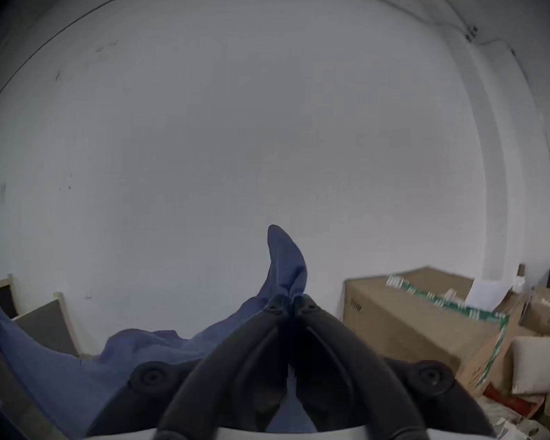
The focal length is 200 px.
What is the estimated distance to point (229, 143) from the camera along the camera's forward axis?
729mm

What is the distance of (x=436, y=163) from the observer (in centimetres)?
80.8

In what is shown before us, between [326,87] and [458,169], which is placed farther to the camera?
[458,169]

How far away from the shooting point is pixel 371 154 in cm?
78.4

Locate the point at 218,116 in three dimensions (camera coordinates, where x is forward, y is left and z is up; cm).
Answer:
(71.7, 23.9, 41.8)

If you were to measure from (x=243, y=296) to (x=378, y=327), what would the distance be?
52.2 centimetres

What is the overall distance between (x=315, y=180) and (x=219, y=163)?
1.265ft

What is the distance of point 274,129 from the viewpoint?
29.35 inches

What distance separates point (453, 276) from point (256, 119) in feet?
3.60

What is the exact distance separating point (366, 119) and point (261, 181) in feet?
1.87

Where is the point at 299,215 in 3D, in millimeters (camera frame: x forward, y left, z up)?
(772, -97, 17)

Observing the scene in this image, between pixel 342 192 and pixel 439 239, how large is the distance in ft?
2.18

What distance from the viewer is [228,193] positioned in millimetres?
737

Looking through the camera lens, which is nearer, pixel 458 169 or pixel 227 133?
pixel 227 133

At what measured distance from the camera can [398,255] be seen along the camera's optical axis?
811 mm

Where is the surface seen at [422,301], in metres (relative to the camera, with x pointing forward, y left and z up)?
(0.494, -0.483, -0.277)

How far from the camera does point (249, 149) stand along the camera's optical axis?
0.74 meters

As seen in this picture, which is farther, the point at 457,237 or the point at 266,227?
the point at 457,237

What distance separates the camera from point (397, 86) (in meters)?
0.77

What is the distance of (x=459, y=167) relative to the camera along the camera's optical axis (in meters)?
0.83

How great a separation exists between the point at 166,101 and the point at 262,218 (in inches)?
26.68
